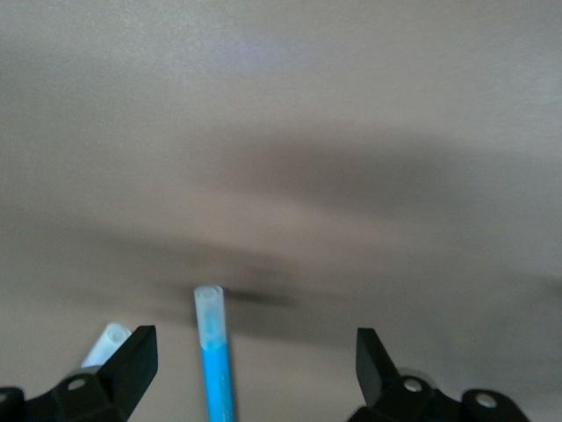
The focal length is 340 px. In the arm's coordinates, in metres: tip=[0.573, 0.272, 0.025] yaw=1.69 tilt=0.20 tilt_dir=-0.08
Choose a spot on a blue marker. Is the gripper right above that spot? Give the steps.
Blue marker: at (209, 296)
Spot straight below the gripper: (265, 303)
Gap right in the image ≈ -0.031 m
Gap up in the image ≈ 0.006 m
Image right, in the arm's axes = (cos(yaw), sin(yaw)) = (cos(1.69), sin(1.69)) = (-0.119, 0.993)
Image up, in the arm's axes = (-sin(yaw), cos(yaw)) = (-0.993, -0.119)
Move = gap right · image right + gap up · image up = -0.031 · (-0.119, 0.993) + 0.006 · (-0.993, -0.119) = (-0.002, -0.031) m
New position = tip + move = (0.573, 0.272) + (-0.002, -0.031) = (0.571, 0.241) m
Length of the move = √((-0.002)² + (-0.031)²) = 0.031 m
Lined up (within 0.02 m)? 0.031 ≥ 0.02, so no
